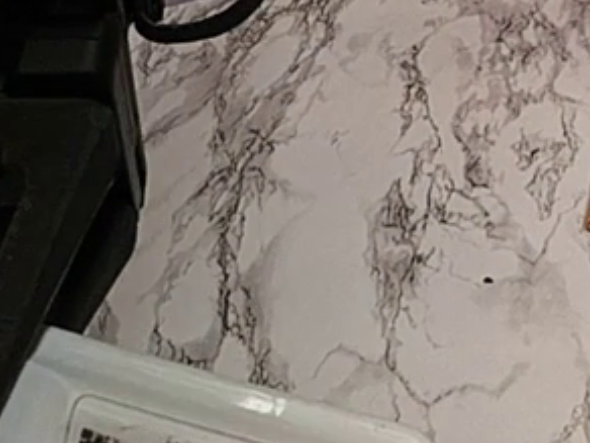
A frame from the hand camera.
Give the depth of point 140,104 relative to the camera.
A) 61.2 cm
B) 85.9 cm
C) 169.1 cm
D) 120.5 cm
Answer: A) 61.2 cm
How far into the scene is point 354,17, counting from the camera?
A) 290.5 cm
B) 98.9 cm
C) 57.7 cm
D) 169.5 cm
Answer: C) 57.7 cm
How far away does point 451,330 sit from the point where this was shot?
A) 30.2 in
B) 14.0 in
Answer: B) 14.0 in
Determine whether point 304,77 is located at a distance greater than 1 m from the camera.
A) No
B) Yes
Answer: A) No
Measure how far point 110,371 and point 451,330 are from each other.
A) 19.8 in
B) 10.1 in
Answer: B) 10.1 in
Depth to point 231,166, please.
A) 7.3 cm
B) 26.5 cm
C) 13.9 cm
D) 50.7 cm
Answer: D) 50.7 cm
